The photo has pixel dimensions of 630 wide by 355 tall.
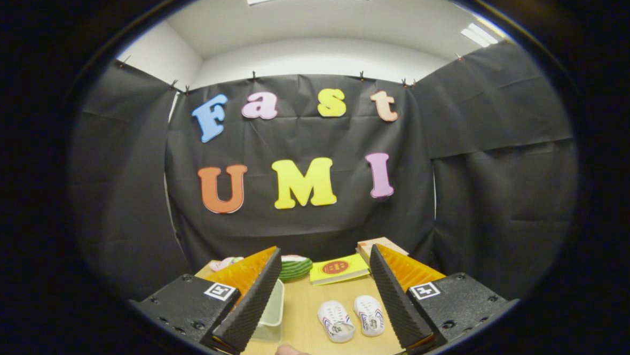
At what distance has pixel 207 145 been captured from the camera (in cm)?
93.5

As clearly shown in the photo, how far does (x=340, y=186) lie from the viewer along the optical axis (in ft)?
3.278

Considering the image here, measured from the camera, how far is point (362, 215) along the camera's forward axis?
38.63 inches

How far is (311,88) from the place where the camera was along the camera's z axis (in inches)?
40.50

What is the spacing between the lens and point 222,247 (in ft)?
2.918

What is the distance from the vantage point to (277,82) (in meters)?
1.012

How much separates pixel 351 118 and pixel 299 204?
0.695 m

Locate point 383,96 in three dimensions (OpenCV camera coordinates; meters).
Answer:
(0.492, -0.690, 1.066)

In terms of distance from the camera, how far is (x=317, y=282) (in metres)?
0.623

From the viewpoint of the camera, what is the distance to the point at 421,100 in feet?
3.306

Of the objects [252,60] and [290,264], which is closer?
[290,264]

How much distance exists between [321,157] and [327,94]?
1.658 feet

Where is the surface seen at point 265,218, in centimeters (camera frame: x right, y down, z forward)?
(-28.7, 26.8, 93.8)

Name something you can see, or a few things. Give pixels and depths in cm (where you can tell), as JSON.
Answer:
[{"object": "desk", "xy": [305, 310]}, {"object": "yellow book", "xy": [338, 269], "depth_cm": 68.8}, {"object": "clear storage box", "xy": [272, 310]}]

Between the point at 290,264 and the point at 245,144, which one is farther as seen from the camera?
the point at 245,144

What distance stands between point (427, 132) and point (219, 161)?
1441 millimetres

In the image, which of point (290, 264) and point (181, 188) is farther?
point (181, 188)

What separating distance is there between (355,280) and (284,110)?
1156mm
